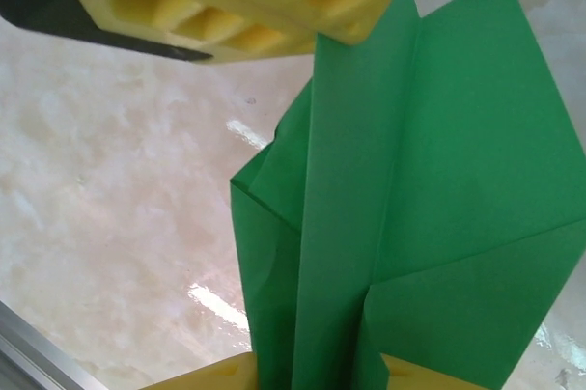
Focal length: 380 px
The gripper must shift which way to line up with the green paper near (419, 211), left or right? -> right
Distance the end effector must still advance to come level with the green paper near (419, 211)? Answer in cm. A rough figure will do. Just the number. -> 2
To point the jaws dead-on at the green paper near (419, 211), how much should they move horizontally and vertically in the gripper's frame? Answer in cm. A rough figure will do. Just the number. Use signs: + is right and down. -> [3, -3]
